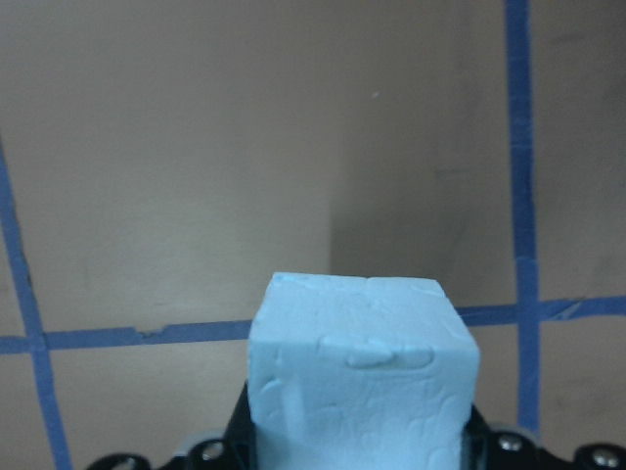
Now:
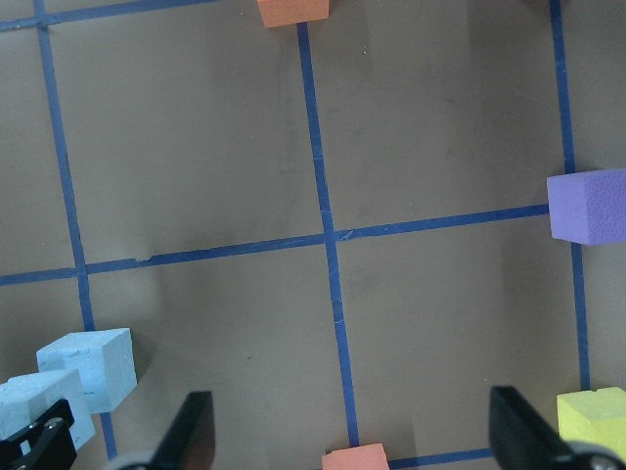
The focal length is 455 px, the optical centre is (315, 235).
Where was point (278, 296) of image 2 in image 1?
hidden
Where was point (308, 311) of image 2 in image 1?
hidden
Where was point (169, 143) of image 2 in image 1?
[205, 104]
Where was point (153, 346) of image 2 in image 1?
out of view
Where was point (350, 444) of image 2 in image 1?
out of view
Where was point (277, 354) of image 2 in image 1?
out of view
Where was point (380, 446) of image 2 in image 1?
out of view
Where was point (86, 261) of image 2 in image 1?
[46, 328]
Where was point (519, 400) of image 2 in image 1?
on the gripper
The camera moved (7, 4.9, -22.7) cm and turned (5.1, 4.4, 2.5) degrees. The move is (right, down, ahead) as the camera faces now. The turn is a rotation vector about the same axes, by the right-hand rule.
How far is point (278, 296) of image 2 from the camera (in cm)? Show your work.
Match in image 1: hidden, so can't triangulate
Depth ≈ 44.8 cm
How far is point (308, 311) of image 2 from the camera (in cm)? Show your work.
Match in image 1: hidden, so can't triangulate
Depth ≈ 44.9 cm
